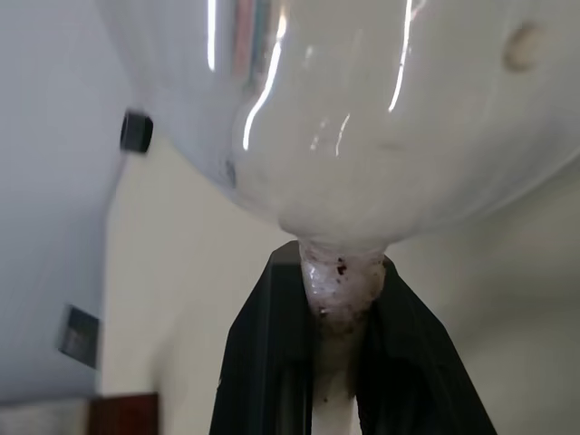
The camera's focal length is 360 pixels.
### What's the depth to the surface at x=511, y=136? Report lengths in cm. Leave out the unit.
7.3

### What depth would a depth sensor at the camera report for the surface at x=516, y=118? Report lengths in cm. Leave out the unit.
6.4

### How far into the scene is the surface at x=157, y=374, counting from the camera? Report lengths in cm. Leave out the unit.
34.8

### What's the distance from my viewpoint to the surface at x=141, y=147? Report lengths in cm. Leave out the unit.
54.5

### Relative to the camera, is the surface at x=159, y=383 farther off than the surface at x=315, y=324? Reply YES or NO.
YES

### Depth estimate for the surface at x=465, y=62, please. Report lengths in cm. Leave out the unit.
6.0

